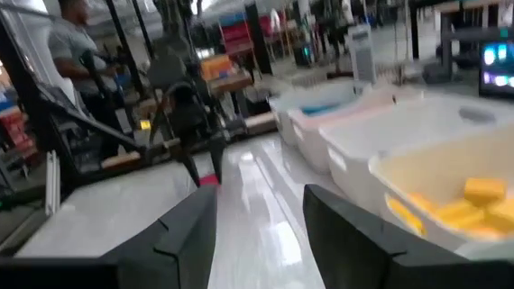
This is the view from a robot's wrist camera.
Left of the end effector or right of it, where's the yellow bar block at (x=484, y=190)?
right
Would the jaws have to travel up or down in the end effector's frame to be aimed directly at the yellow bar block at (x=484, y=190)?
down
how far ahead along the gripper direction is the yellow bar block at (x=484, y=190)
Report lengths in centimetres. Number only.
15.8
